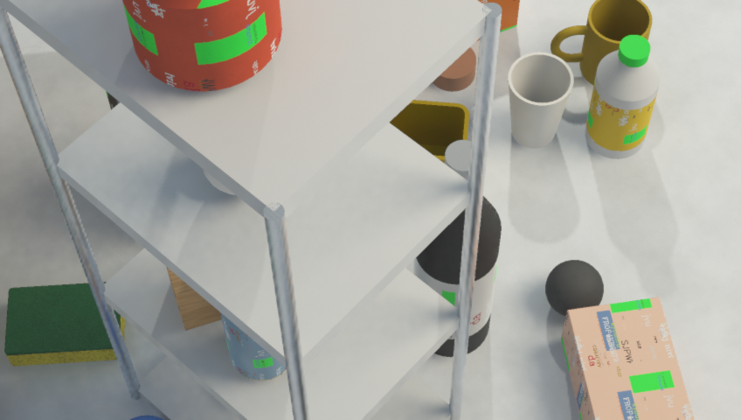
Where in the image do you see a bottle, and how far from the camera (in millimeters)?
[622,100], 1457 millimeters

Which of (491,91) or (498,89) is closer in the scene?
(491,91)

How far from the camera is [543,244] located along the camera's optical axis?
1.50 m

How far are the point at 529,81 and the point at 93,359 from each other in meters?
0.52

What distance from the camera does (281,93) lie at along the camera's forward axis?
2.774ft

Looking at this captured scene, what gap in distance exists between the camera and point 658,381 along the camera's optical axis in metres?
1.35

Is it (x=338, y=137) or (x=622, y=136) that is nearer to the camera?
(x=338, y=137)

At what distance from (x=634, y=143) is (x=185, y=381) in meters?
0.52

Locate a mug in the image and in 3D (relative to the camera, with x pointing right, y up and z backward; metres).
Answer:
(610, 25), at (0.260, 0.199, -1.598)

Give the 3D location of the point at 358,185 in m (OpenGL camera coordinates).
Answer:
(-0.008, 0.017, -1.047)

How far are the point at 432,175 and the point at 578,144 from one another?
0.54 meters

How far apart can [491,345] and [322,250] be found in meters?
0.46

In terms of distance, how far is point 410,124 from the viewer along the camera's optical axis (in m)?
1.53

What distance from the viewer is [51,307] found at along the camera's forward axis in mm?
1431

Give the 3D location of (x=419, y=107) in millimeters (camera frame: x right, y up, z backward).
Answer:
(50, 104, -1497)

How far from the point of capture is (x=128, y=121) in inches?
42.42

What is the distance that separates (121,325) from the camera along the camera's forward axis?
143.3cm

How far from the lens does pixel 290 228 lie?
40.53 inches

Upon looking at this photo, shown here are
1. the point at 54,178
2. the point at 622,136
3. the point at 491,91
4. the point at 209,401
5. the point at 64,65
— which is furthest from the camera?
the point at 64,65
